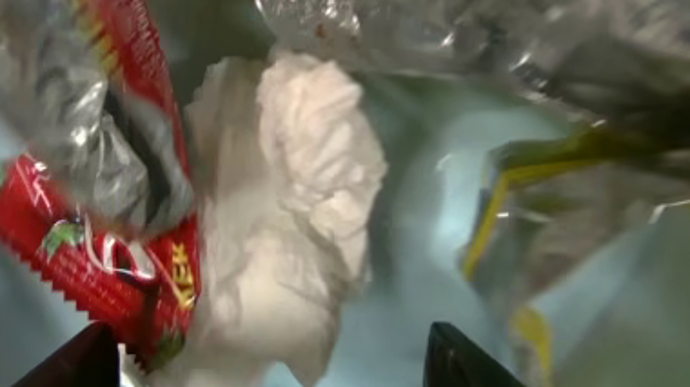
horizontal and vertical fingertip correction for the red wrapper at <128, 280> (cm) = left by 2, then up by 1
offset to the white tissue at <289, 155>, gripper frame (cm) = right by 0, then up by 3, then forward by 1
